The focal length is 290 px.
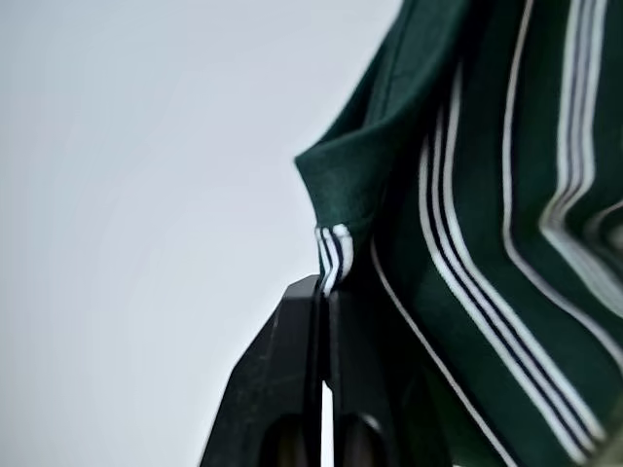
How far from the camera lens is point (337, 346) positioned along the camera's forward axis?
6.3 centimetres

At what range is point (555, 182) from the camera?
0.119 meters

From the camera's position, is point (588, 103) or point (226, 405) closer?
point (226, 405)

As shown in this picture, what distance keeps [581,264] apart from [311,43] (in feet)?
0.460

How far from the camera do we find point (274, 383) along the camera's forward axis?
58mm

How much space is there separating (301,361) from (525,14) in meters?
0.158

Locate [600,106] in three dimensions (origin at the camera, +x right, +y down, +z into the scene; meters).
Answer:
(0.116, -0.060, 0.119)

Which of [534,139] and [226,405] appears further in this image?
[534,139]

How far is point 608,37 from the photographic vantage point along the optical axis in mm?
113

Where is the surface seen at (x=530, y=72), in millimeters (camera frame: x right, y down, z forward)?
(89, -75, 122)

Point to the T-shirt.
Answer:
[487, 195]

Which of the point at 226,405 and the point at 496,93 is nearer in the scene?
the point at 226,405

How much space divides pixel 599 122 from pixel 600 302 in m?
0.074

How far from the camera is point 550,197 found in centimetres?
11.7

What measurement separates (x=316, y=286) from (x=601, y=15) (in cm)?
15.7

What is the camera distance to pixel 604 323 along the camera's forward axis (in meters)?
0.100

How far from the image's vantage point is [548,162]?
0.394 feet

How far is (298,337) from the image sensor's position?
0.216 feet
